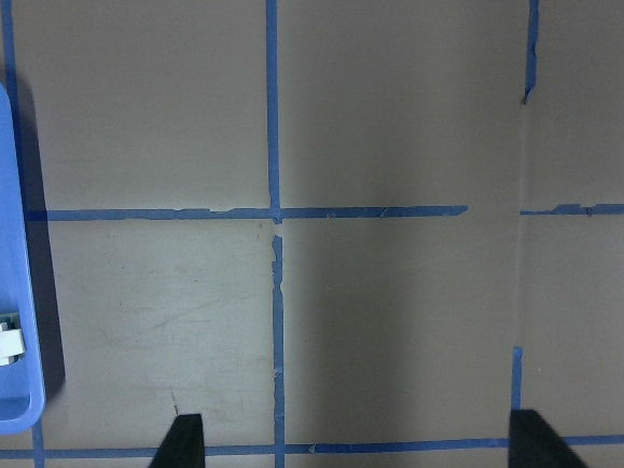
1. From the camera's point of view, is the spot at pixel column 299, row 263 more than 61 centimeters away?
nope
2. Estimate how far from the lens the spot at pixel column 526, row 40 is.
47.0 centimeters
3. Next, the distance between the spot at pixel column 526, row 40 and the spot at pixel column 500, row 276.
22.5 centimeters
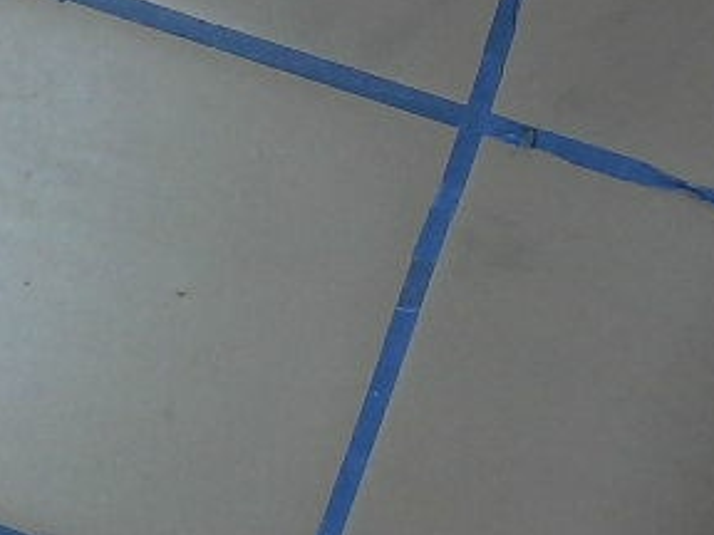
4. From the camera's point of view, is the spot at pixel column 571, row 283 more than 20 centimeters away?
yep
5. Estimate how far from the lens the spot at pixel column 358, row 6 is.
46.7 centimeters
6. Next, the distance between the spot at pixel column 241, row 23 and the spot at pixel column 571, row 283.
17.4 centimeters
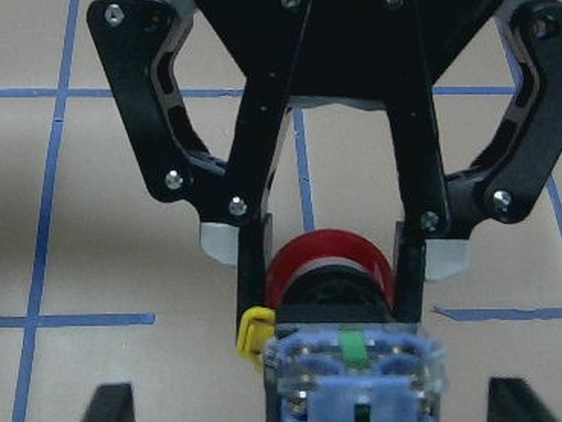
7. From the camera's point of view, is the spot at pixel column 302, row 355 more than 29 centimeters away?
nope
8. Estimate how far from the lens the spot at pixel column 468, row 357 is.
60.1 centimeters
9. Next, the distance between the spot at pixel column 69, row 125 and the spot at pixel column 468, row 313.
40.9 centimeters
